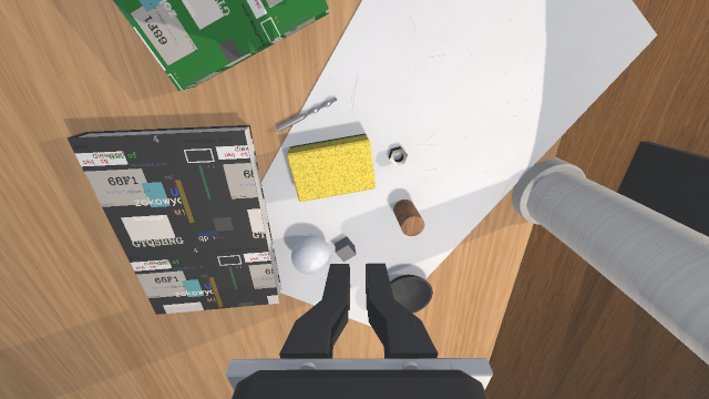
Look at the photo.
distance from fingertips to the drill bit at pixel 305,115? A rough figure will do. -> 0.21 m.
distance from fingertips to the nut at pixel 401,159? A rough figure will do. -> 0.22 m.
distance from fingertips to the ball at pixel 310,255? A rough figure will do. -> 0.21 m.
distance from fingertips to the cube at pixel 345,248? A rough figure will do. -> 0.23 m.
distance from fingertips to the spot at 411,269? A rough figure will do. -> 0.31 m.
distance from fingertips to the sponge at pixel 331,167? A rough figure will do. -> 0.18 m.
